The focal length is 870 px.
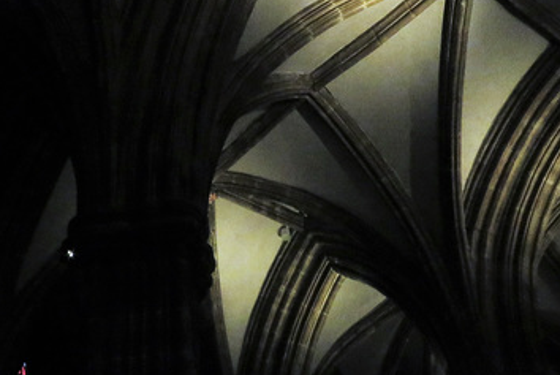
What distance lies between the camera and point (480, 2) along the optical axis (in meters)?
11.7

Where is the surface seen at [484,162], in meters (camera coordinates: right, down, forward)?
(2.99, -0.37, 12.99)

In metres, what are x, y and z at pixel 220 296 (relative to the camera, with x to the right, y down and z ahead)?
(-1.01, 1.84, 14.71)

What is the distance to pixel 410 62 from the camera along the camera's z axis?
1220 cm

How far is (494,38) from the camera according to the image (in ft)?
39.8

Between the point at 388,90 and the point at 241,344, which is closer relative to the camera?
the point at 388,90

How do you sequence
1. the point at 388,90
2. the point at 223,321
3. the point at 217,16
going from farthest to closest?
the point at 223,321 > the point at 388,90 > the point at 217,16

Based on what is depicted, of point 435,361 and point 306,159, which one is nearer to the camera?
point 306,159

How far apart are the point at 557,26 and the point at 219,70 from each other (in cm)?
531

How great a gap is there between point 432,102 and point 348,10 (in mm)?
2222

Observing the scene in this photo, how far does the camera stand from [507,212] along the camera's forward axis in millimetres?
13015

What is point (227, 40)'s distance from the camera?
369 inches

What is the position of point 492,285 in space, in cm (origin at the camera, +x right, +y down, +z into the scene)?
(306, 142, 1281)

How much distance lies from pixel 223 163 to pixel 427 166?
9.90 feet

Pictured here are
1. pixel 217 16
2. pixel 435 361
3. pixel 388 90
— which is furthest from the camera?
pixel 435 361

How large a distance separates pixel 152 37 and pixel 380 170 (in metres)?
4.91

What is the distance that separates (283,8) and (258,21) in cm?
38

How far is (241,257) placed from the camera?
578 inches

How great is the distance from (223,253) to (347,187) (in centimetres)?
253

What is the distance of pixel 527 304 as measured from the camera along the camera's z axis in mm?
12685

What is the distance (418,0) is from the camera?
37.6 ft

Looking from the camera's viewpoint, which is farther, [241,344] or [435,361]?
[435,361]

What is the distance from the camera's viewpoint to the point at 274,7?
34.8 ft
